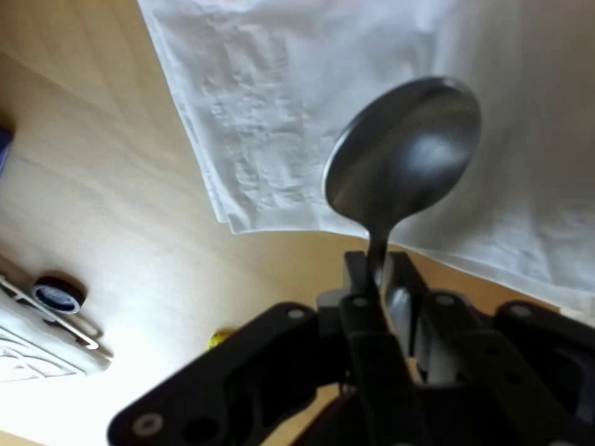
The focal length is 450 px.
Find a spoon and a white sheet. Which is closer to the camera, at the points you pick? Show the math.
Spoon: at (407, 143), depth: about 13.8 cm
White sheet: at (558, 222), depth: about 18.3 cm
Depths: 13.8 < 18.3
Closer: spoon
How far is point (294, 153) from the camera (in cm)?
18.1
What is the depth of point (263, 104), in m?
0.17
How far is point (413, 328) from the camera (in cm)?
13.8
